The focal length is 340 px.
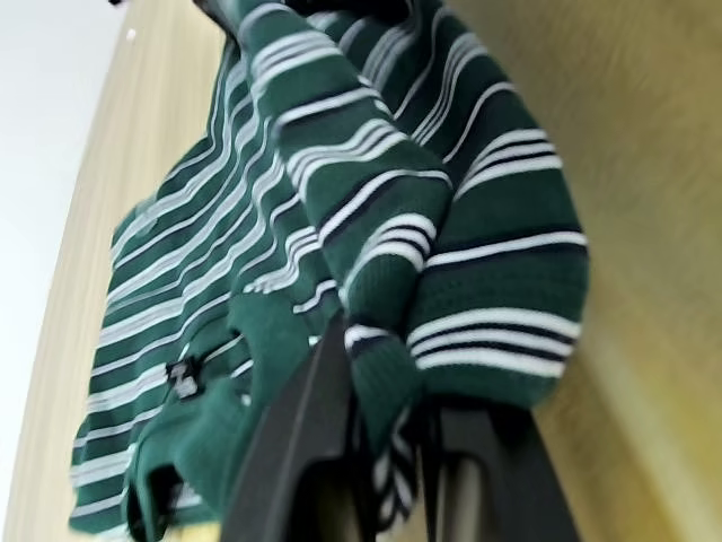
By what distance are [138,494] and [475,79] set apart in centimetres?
22.5

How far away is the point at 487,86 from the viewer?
0.095 metres

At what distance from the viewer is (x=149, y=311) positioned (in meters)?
0.225

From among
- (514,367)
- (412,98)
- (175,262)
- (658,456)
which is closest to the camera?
(514,367)

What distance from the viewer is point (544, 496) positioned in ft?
0.157

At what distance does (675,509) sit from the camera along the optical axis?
7.8 centimetres

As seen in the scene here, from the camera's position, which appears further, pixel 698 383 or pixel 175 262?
pixel 175 262

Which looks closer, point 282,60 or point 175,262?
point 282,60

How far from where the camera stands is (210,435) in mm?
137

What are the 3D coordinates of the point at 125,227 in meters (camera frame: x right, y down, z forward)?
(-0.193, -0.052, 0.276)

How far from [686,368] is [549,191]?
0.059 meters

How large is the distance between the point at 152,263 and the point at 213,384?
12.6cm

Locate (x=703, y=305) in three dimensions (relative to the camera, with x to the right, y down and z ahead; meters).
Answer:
(0.083, 0.003, 0.084)

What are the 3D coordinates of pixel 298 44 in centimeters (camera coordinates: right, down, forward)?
(-2.2, -8.0, 11.0)

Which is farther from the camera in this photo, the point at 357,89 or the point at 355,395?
the point at 357,89

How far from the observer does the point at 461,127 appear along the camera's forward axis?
0.097 metres

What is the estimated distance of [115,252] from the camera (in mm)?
269

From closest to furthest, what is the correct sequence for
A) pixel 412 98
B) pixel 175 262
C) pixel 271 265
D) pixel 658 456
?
pixel 658 456 < pixel 412 98 < pixel 271 265 < pixel 175 262

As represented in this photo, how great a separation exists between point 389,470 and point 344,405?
0.66 inches

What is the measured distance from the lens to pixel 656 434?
8.4 cm

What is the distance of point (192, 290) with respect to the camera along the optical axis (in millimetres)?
208

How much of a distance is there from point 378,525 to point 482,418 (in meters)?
0.032

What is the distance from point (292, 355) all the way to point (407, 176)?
0.078 m
